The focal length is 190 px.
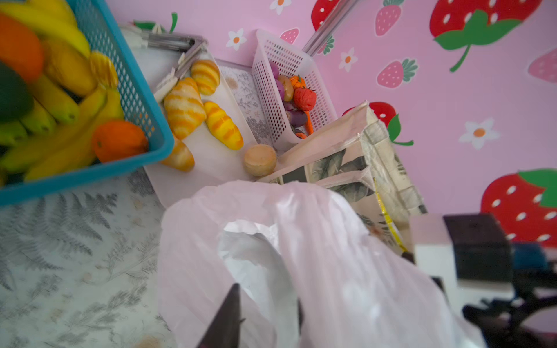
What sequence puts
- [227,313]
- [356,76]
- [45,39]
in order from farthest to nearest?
1. [356,76]
2. [45,39]
3. [227,313]

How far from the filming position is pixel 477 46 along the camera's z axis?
1.398 ft

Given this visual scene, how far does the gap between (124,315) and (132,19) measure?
52.5 centimetres

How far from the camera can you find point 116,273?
0.919 feet

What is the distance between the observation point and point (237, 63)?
618mm

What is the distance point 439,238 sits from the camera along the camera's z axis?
4.84 inches

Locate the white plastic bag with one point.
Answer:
(347,241)

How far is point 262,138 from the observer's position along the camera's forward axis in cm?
55.5

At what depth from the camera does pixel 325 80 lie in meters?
0.695

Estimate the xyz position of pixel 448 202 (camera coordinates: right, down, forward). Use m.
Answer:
(0.464, 0.049, 0.503)

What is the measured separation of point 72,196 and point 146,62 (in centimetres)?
29.6

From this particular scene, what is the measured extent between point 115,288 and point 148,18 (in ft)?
1.642

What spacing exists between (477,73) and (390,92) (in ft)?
0.560

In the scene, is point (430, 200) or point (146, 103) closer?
point (146, 103)

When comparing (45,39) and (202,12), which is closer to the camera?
(45,39)

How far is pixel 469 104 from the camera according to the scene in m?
0.448

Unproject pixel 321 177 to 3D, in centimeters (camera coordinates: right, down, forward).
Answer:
(9.1, -0.8, 34.5)

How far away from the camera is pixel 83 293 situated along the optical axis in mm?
255
